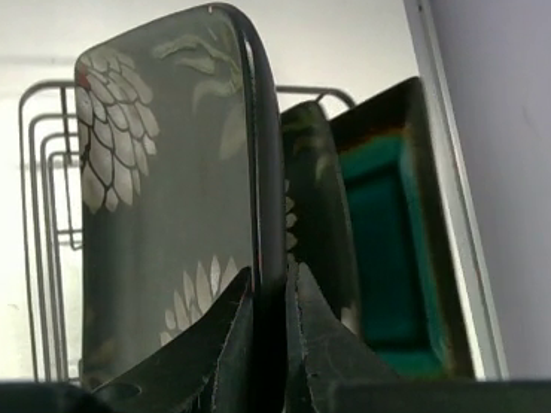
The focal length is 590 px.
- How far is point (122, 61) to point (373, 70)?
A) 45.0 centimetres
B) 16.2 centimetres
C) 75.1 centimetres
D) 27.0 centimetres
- A
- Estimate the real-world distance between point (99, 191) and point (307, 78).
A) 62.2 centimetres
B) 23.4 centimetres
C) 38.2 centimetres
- C
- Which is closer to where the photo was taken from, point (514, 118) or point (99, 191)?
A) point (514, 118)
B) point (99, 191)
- B
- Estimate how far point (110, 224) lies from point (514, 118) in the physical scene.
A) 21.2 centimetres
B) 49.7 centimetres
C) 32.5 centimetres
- B
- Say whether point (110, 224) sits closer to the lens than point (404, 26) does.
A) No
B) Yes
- B
